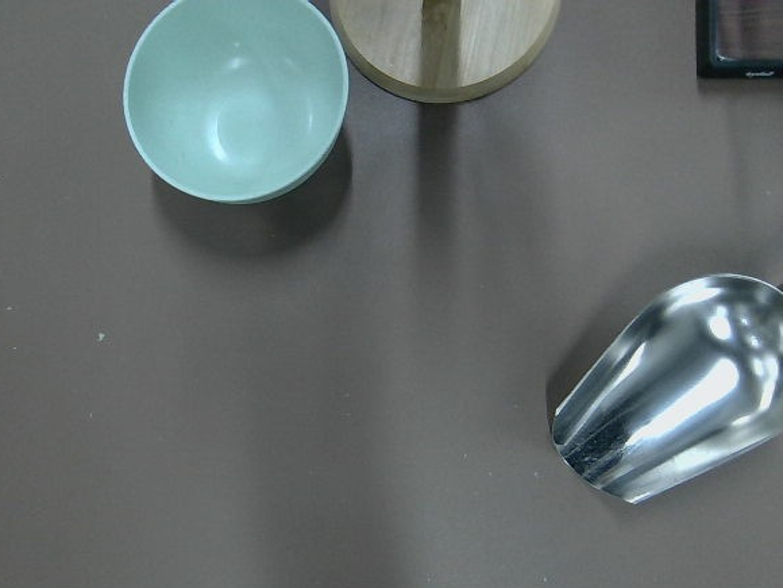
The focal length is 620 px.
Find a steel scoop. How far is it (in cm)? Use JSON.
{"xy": [682, 395], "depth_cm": 36.0}
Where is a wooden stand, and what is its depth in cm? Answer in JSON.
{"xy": [429, 50], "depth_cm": 40.3}
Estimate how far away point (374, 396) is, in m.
0.397
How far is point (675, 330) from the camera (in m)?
0.360
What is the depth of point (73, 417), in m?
0.415
